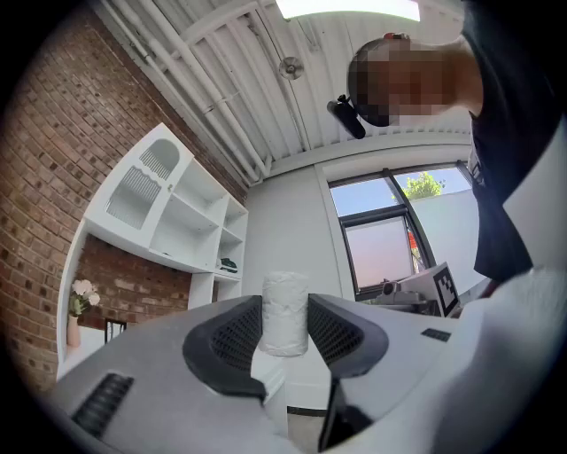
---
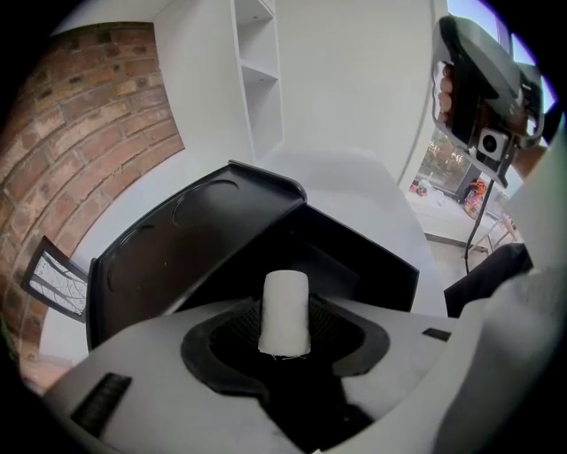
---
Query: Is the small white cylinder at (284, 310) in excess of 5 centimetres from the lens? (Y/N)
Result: Y
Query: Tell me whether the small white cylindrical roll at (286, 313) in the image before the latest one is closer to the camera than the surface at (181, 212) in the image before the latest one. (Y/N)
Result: Y
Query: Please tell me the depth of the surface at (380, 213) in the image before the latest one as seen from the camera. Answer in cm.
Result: 141.6 centimetres
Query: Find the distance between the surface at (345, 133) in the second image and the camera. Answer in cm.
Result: 60.6 centimetres
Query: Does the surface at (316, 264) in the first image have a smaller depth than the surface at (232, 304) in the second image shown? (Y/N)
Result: N
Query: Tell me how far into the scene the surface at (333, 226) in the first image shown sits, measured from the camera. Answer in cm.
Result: 129.5 centimetres
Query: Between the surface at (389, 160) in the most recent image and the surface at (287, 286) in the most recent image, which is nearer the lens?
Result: the surface at (287, 286) in the most recent image
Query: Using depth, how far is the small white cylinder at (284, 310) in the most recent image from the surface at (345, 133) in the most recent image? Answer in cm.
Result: 83.9 centimetres
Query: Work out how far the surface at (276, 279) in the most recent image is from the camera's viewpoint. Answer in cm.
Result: 9.7 centimetres
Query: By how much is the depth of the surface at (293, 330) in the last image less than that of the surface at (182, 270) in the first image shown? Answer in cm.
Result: 68.0 centimetres
